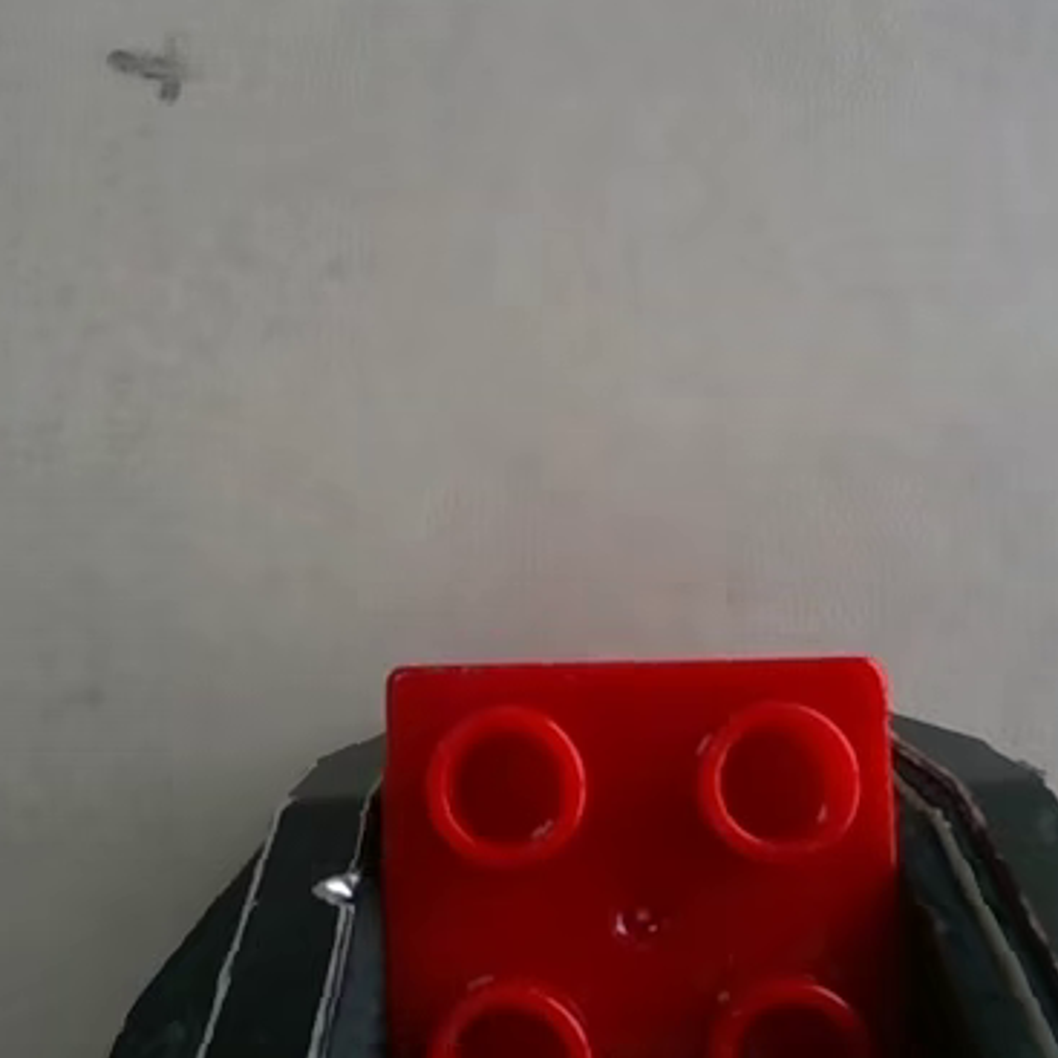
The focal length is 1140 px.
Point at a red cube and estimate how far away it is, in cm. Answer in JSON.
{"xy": [641, 886], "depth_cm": 7.1}
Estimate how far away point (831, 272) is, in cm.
11.5
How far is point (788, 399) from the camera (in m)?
0.112
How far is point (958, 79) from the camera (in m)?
0.120
